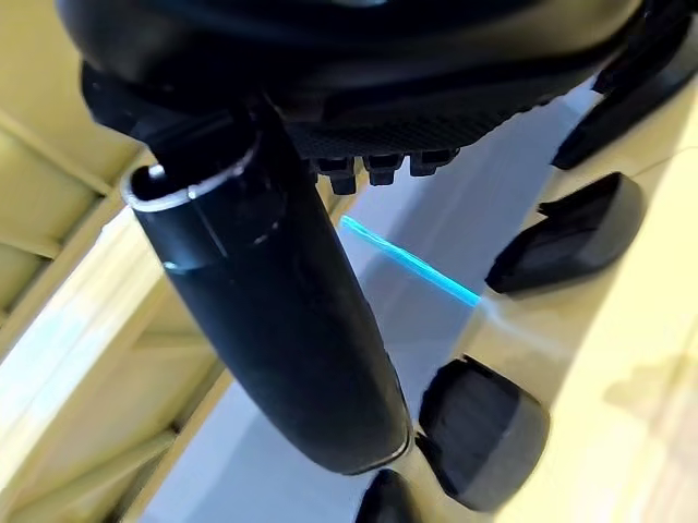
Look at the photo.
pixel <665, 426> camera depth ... 0.236m.
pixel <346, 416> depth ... 0.076m.
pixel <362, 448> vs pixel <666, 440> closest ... Pixel <362, 448>.
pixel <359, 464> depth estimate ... 0.088m.
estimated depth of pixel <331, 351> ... 0.067m.
